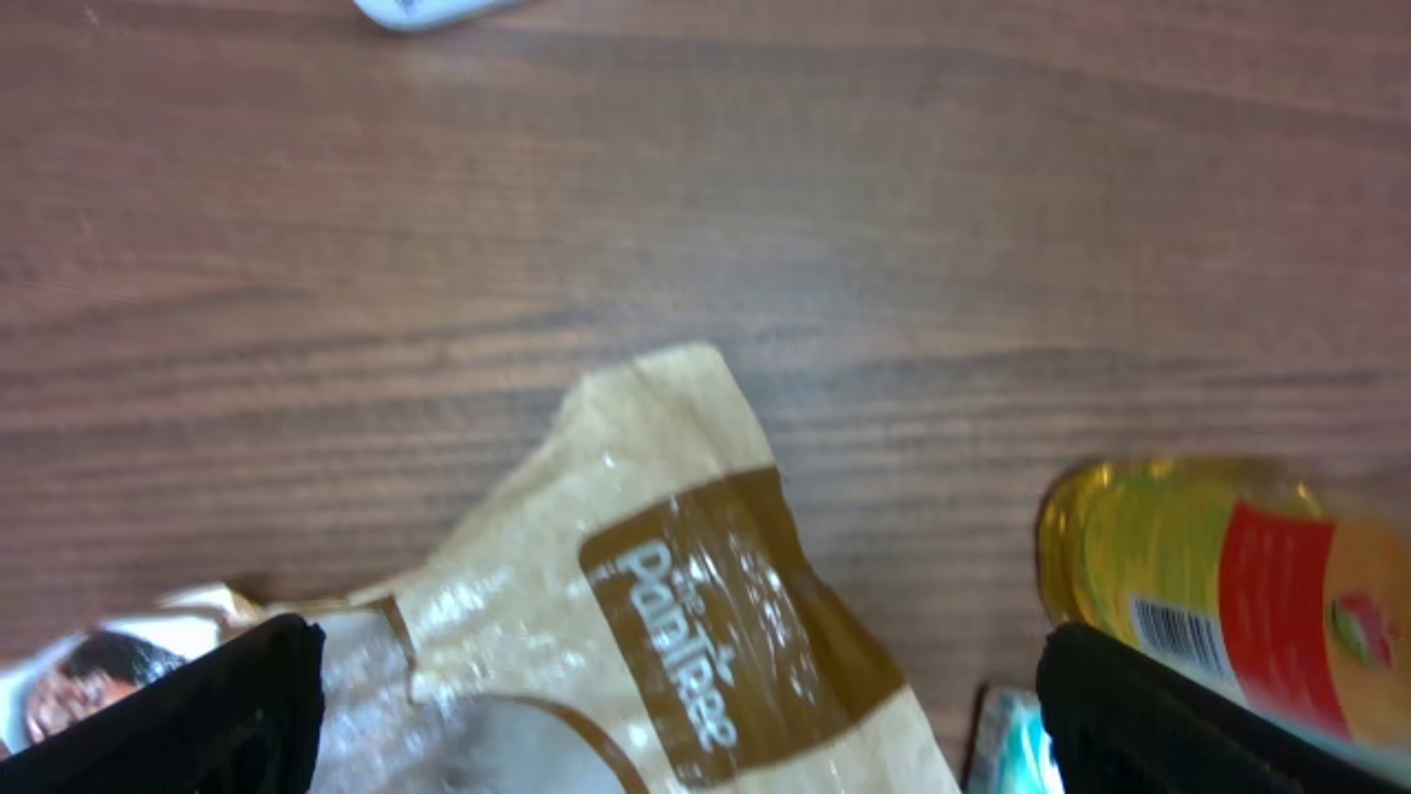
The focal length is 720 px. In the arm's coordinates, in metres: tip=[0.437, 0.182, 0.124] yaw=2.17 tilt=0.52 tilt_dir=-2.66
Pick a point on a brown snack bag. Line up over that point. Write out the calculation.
Brown snack bag: at (620, 605)
Where the gripper would land: (677, 562)
Gap right in the picture ≈ -0.015 m
Gap up in the picture ≈ -0.011 m
Picture right, in the arm's axes = (cos(yaw), sin(yaw)) = (cos(2.17), sin(2.17)) = (-0.564, 0.826)
Picture up, in the arm's axes = (-sin(yaw), cos(yaw)) = (-0.826, -0.564)
Move = gap right * picture right + gap up * picture up = -0.015 * (-0.564, 0.826) + (-0.011) * (-0.826, -0.564) = (0.018, -0.006) m
New position = tip + move = (0.437, 0.182) + (0.018, -0.006) = (0.455, 0.176) m
Length of the move = sqrt(0.018^2 + (-0.006)^2) = 0.019 m
Lined up before moving (within 0.02 m)? 0.019 < 0.02, so yes
